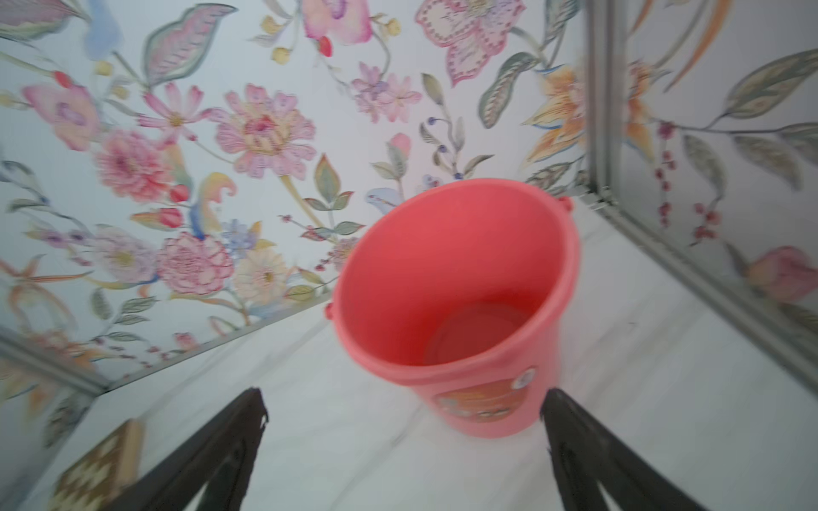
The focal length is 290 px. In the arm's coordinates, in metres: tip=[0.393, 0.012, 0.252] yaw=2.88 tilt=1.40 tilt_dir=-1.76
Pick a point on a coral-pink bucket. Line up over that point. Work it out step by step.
Coral-pink bucket: at (458, 279)
Going straight down, the gripper lands: below the picture
Error right in the picture ≈ 0.007 m
Error up in the picture ≈ 0.232 m
Picture right, in the arm's axes = (cos(yaw), sin(yaw)) = (cos(2.88), sin(2.88)) = (-0.966, 0.259)
Picture up, in the arm's axes = (-sin(yaw), cos(yaw)) = (-0.259, -0.966)
Move = error right × picture right + error up × picture up = 0.007 × (-0.966, 0.259) + 0.232 × (-0.259, -0.966) = (-0.067, -0.222) m
Target = tip + move = (0.393, 0.012) + (-0.067, -0.222) = (0.326, -0.210) m
Distance to move = √((-0.067)² + (-0.222)²) = 0.232 m
Already lined up (within 0.02 m)? 0.232 ≥ 0.02, so no
